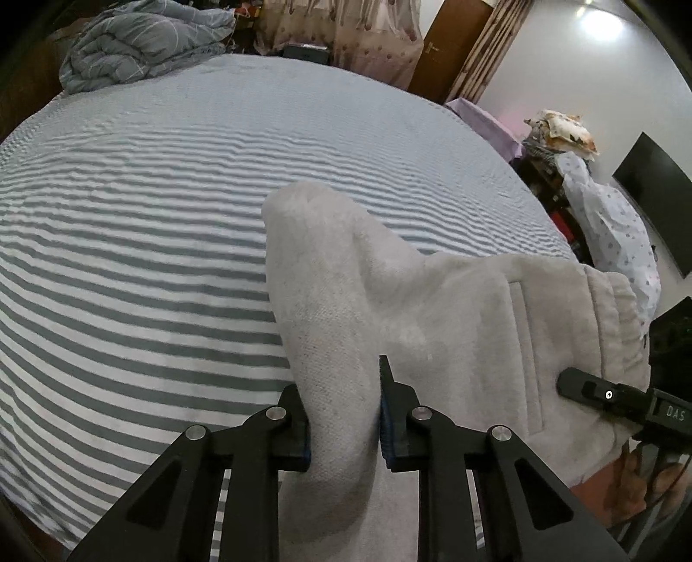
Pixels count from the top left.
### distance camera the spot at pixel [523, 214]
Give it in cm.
The camera is 55.6 cm from the spot at pixel [523, 214].

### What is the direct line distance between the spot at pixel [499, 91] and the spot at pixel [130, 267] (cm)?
About 377.0 cm.

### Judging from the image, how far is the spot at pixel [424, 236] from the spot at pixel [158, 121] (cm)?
My estimate is 49.0 cm.

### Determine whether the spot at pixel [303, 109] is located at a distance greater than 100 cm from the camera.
no

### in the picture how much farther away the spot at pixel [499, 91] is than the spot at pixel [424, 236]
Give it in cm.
Roughly 183.5 cm farther from the camera.

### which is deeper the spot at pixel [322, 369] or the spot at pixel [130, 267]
It's the spot at pixel [130, 267].

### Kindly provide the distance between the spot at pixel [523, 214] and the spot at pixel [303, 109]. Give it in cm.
They're about 58.7 cm apart.

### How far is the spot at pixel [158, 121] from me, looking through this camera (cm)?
Looks like 31.3 cm.

